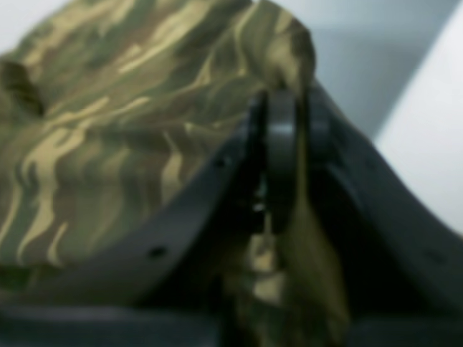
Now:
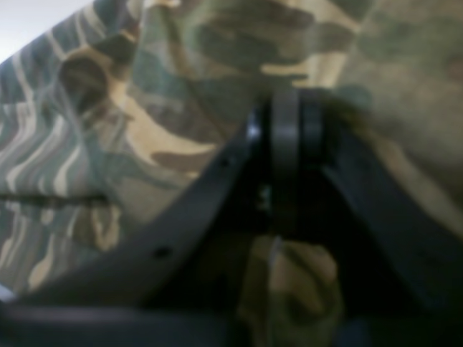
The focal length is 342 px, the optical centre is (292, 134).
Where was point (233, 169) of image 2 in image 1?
on the gripper
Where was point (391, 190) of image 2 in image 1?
on the gripper
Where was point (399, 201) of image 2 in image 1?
on the gripper
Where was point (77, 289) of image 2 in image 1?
on the gripper
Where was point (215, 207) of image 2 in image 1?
on the gripper
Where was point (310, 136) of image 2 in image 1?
on the gripper
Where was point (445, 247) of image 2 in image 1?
on the gripper
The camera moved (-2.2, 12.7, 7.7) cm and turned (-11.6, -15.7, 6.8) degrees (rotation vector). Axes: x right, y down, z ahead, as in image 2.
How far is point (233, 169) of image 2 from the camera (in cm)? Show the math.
Match in image 1: it moves with the camera, so can't triangulate
Depth by eye ≈ 8.3 cm
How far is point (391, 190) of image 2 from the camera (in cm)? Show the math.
Match in image 1: it moves with the camera, so can't triangulate
Depth by eye ≈ 7.5 cm
